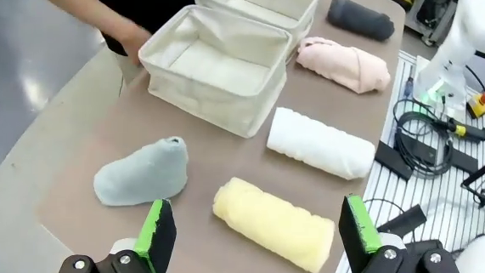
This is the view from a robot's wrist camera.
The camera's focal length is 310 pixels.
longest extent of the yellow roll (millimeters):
220
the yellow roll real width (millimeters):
88
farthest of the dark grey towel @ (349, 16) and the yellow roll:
dark grey towel
